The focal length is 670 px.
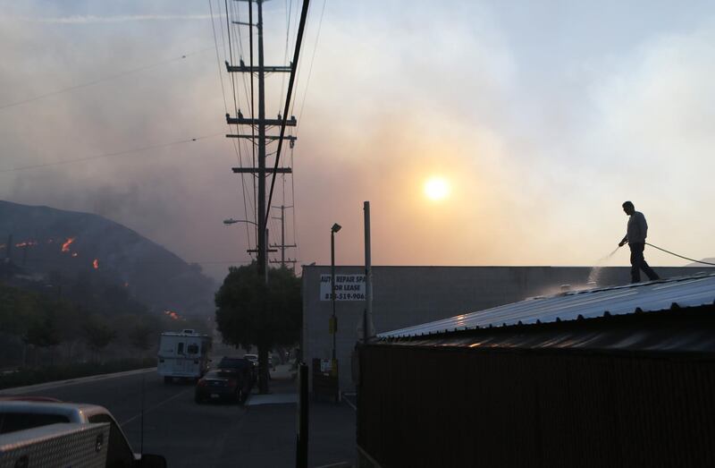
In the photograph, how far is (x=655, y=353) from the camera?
163 inches

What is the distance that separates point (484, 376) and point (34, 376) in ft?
135

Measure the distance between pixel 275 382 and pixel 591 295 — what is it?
136 ft

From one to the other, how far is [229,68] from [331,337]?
14.4m

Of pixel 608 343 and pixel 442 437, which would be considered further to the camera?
pixel 442 437

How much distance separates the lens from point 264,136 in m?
32.6

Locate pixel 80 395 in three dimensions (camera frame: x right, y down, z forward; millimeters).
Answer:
(-12545, 7296, 30500)

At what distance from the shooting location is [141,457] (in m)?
5.51

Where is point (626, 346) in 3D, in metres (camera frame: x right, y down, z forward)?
(1.85, 0.78, 4.64)

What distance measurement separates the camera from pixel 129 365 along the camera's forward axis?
231 feet

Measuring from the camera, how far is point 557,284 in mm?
36875

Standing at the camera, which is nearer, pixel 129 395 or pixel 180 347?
pixel 129 395

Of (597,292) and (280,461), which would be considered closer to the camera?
(597,292)

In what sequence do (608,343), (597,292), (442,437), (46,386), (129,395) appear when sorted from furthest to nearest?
(46,386), (129,395), (597,292), (442,437), (608,343)

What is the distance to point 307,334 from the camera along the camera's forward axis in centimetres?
3503

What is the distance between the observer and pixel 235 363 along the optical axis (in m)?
33.5

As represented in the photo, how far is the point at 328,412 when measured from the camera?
85.4 feet

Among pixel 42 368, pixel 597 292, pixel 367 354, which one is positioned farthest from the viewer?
pixel 42 368

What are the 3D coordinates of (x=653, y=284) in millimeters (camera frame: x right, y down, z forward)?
(3776, 638, 8570)

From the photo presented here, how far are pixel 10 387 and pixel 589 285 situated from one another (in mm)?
34045

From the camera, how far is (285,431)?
65.2ft

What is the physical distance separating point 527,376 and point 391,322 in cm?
2948

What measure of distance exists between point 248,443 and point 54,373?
32611mm
